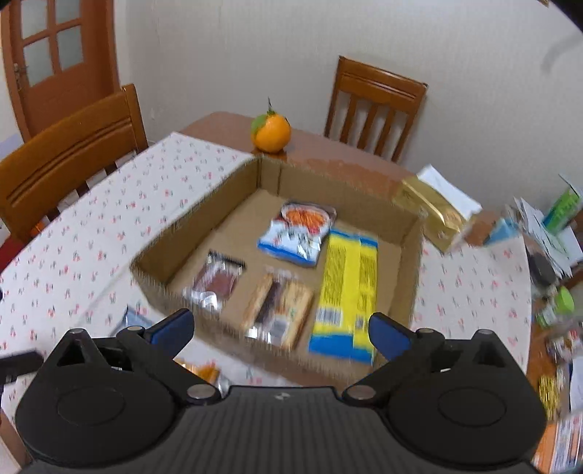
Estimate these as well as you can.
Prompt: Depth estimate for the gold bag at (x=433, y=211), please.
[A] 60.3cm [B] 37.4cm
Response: [B]

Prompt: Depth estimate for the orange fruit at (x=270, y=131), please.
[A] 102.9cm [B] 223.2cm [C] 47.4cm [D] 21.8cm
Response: [C]

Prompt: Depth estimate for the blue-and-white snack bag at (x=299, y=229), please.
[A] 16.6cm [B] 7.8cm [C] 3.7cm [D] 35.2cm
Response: [D]

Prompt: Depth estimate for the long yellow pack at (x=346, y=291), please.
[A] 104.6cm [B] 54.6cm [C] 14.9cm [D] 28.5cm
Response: [D]

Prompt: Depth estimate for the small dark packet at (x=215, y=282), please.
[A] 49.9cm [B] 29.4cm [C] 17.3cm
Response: [B]

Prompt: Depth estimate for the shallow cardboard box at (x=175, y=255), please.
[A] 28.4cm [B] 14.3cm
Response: [A]

